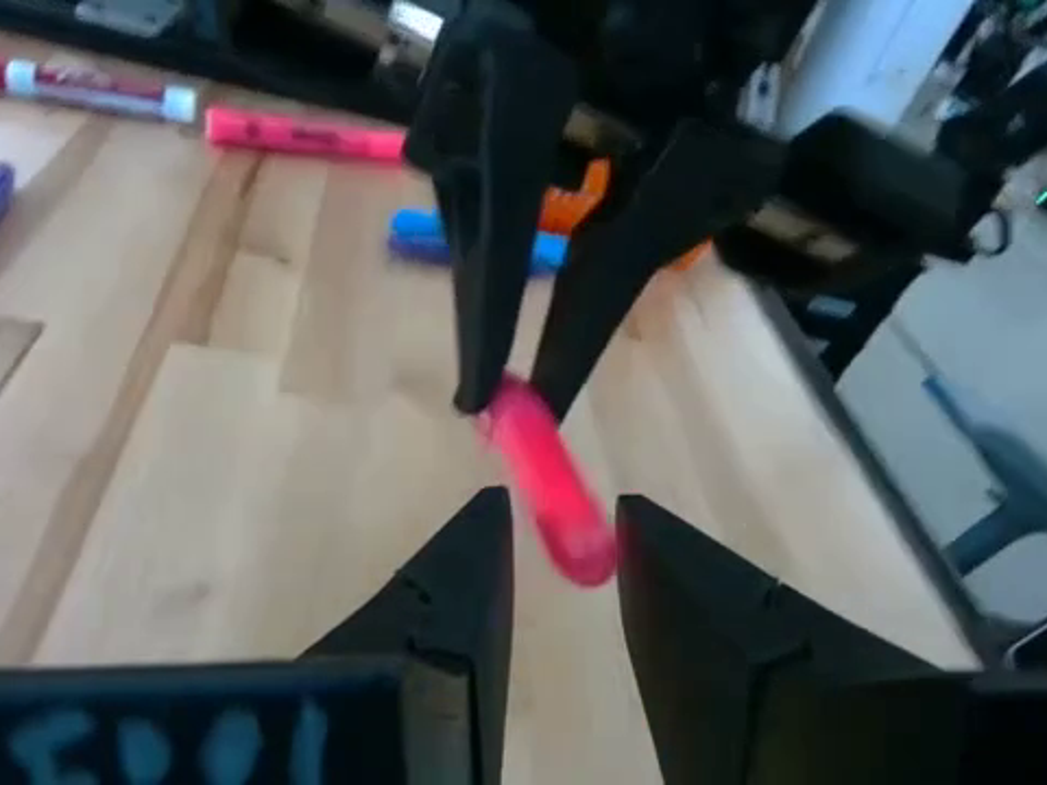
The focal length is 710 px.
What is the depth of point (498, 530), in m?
0.089
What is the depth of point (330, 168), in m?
0.409
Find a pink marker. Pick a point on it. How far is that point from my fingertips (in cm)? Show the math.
Where the fingertips would meet: pixel (573, 522), depth ≈ 11.0 cm
Pink marker: pixel (518, 421), depth ≈ 14.1 cm
Forward = object depth − fingertip depth = 14.1 − 11.0 = 3.1 cm
Right of the fingertips ≈ -0.8 cm
Down from the fingertips ≈ -1.4 cm
Total distance = √(forward² + right² + down²) = √(3.1² + (-0.8)² + (-1.4)²) = 3.5 cm
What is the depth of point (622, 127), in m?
0.178
